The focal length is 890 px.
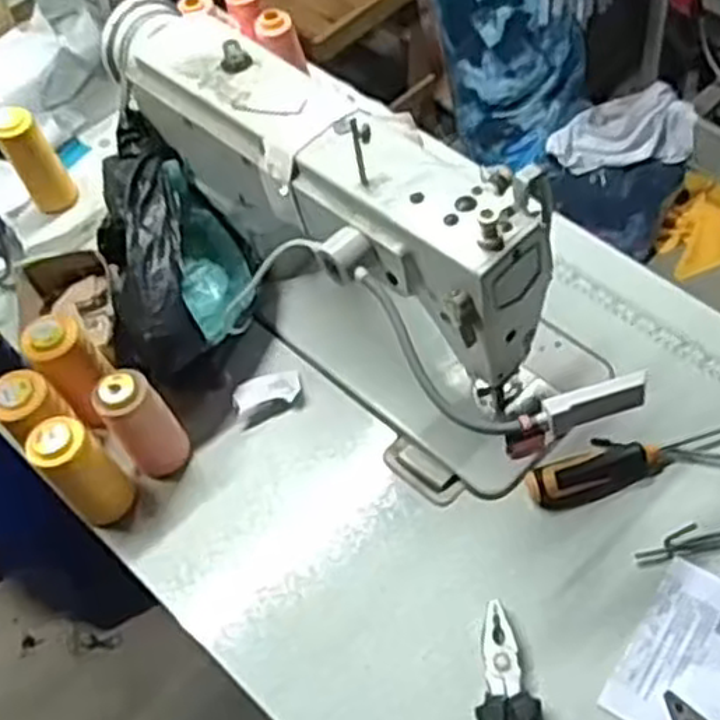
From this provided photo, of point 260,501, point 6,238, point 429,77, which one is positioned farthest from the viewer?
point 429,77

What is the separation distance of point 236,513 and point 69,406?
0.169 meters

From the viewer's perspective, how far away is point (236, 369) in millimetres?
872

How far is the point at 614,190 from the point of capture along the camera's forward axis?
5.539ft

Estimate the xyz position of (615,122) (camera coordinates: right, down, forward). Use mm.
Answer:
(482, -447, 1655)

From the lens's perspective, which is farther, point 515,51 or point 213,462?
point 515,51

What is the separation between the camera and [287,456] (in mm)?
805

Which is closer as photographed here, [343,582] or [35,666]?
[343,582]

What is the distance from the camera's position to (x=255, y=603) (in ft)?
2.387

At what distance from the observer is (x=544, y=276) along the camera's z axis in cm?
67.9

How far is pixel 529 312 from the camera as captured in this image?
69.8cm

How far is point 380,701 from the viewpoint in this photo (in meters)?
0.668

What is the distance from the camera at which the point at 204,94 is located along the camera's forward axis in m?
0.774

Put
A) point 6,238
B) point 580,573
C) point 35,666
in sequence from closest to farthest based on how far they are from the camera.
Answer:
point 580,573 < point 6,238 < point 35,666

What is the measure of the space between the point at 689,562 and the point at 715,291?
3.912 feet

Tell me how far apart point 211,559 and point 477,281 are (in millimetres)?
330

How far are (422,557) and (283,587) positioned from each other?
117 mm

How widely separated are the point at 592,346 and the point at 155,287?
394 millimetres

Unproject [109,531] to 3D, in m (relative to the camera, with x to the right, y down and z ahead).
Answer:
(-0.208, 0.146, 0.773)

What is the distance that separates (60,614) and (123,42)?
984mm

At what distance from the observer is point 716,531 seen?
2.233ft

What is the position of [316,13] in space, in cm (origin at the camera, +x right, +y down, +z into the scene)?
(-7.3, -61.9, 165.6)

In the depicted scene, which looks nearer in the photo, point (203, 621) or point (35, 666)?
point (203, 621)
